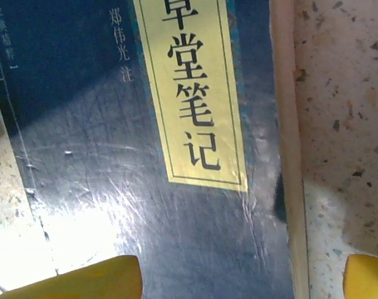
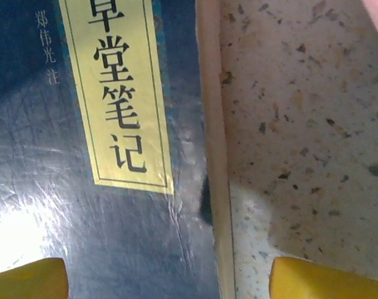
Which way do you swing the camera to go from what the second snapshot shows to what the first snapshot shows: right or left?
left
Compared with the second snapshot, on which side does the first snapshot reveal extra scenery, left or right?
left
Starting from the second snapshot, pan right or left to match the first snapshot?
left
